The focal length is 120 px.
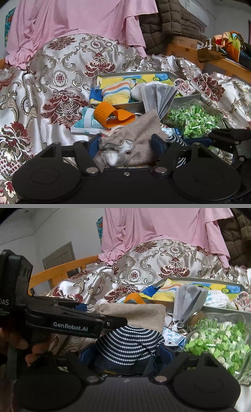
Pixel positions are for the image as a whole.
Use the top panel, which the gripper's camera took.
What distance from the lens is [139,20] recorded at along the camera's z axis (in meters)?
0.670

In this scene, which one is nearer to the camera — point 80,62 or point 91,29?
point 80,62

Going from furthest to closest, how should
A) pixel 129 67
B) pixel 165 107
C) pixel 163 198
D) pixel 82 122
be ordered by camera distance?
pixel 129 67
pixel 165 107
pixel 82 122
pixel 163 198

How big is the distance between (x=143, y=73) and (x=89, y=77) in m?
0.240

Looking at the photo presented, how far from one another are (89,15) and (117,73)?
27.08 inches

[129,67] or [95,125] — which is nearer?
[95,125]

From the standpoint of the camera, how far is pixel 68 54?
0.446 meters

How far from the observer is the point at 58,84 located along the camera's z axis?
0.374 m

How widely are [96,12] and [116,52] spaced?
0.570m

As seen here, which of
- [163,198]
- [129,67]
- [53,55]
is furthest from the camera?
[129,67]

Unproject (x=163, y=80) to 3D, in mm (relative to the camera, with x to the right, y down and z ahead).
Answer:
(161, -123, 498)

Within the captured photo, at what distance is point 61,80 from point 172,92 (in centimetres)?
38.3

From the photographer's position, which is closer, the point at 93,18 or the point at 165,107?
the point at 165,107

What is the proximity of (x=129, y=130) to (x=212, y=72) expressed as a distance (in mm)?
623

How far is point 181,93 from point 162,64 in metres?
0.273

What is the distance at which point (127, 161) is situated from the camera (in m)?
0.123

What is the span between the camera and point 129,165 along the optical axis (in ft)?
0.407

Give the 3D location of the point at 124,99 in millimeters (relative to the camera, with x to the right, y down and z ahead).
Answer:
(-6, -25, 314)

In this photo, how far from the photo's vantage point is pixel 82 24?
0.695 m

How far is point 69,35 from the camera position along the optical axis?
0.538 m

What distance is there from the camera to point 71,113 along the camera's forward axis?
268 millimetres

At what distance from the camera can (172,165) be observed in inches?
2.52

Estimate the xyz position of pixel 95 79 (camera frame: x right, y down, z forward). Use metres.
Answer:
(-0.123, -0.110, 0.432)
